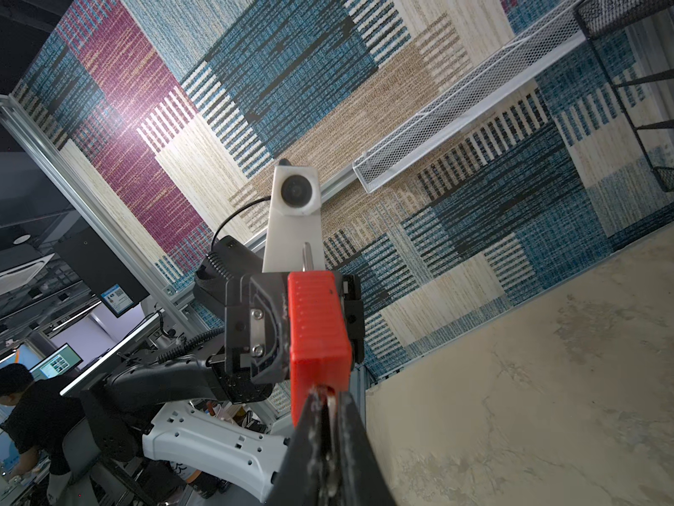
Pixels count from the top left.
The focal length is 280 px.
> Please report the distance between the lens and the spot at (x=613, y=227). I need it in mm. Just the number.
571
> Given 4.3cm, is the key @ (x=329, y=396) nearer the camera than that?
no
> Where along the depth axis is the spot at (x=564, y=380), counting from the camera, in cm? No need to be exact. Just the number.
41
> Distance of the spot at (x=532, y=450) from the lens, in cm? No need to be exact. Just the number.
37
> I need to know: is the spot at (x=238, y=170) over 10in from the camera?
yes
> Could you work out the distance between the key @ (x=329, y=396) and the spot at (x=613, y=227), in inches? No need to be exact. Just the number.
29
